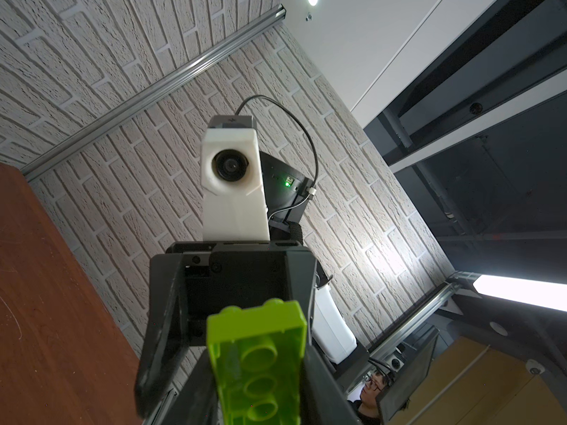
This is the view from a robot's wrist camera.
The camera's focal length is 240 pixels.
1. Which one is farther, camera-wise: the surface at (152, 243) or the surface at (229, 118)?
the surface at (152, 243)
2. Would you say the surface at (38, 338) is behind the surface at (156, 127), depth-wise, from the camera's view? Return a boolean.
false
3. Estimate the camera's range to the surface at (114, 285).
64.5 cm
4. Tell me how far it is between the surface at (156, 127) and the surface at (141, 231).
31.3 cm
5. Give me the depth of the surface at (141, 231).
68.4 cm
